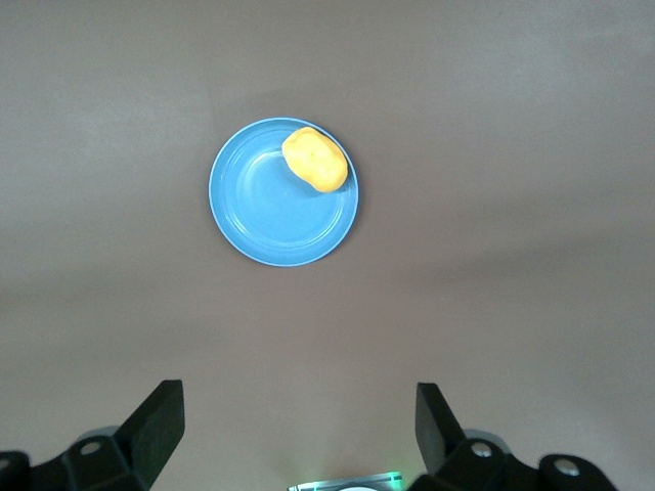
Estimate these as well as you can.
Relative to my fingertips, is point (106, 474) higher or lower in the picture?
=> lower
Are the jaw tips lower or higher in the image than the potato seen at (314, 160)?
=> lower
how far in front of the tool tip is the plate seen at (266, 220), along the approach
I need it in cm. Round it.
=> 40cm
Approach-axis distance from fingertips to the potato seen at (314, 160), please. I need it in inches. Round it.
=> 13in
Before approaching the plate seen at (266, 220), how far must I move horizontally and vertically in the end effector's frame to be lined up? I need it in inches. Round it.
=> left by 3in; up by 2in
